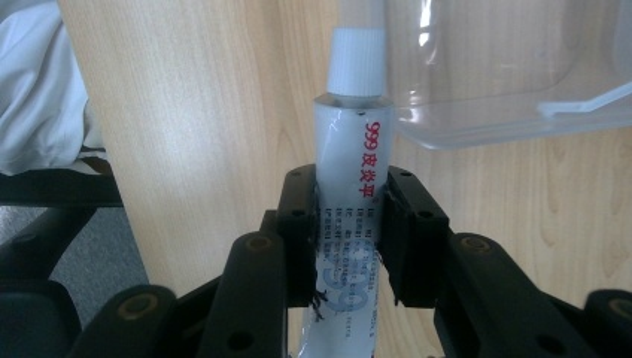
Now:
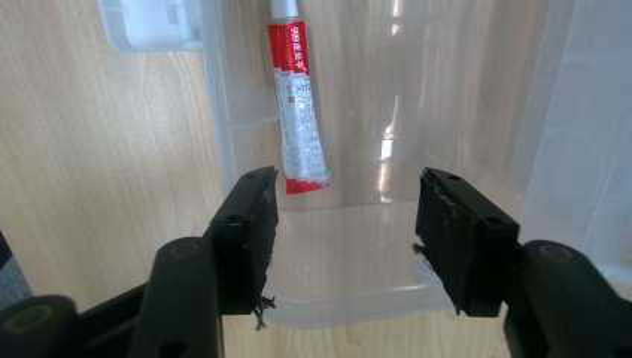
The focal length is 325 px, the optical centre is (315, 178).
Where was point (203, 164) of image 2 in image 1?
[293, 59]
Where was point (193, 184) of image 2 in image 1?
[282, 82]
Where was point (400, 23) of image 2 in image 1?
out of view
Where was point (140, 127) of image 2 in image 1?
[235, 19]
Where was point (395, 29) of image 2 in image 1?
out of view
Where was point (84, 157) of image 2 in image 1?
[181, 54]
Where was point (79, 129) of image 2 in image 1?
[179, 23]
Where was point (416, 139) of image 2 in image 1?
[504, 26]
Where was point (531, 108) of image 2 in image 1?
out of view
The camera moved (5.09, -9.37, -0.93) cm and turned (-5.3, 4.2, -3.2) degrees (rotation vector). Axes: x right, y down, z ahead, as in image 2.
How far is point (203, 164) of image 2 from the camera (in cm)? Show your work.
In image 1: (293, 59)
Lens distortion: small
With the camera's turn undone = (293, 59) rotated by (5.3, -4.2, 3.2) degrees = (275, 21)
Disparity in y = 21 - 164 = -143 px
Pixels from centre = 21 - 178 = -157 px
Depth = (focal length · move down - pixels from centre · move ahead) / disparity = (325 · (-9.37) - (-157) · (-0.93)) / (-143) = (-3045.25 - 146.01) / (-143) = -3191.26 / (-143) = 22.3 cm
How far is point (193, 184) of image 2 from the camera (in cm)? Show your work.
In image 1: (282, 82)
Lens distortion: small
With the camera's turn undone = (282, 82) rotated by (5.3, -4.2, 3.2) degrees = (263, 45)
Disparity in y = 45 - 184 = -139 px
Pixels from centre = 45 - 178 = -133 px
Depth = (focal length · move down - pixels from centre · move ahead) / disparity = (325 · (-9.37) - (-133) · (-0.93)) / (-139) = (-3045.25 - 123.69) / (-139) = -3168.94 / (-139) = 22.8 cm
